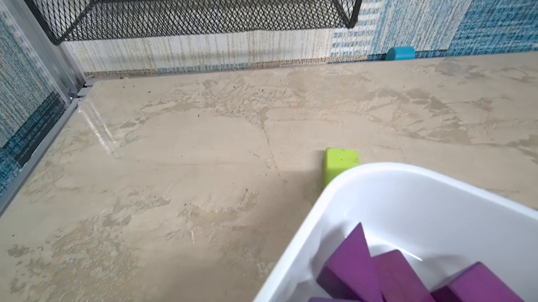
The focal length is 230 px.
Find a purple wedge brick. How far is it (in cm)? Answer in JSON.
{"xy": [347, 277], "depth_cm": 13.8}
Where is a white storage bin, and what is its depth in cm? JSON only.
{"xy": [452, 226], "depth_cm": 14.1}
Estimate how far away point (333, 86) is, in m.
0.308
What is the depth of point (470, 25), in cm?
35.8
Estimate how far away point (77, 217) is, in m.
0.211
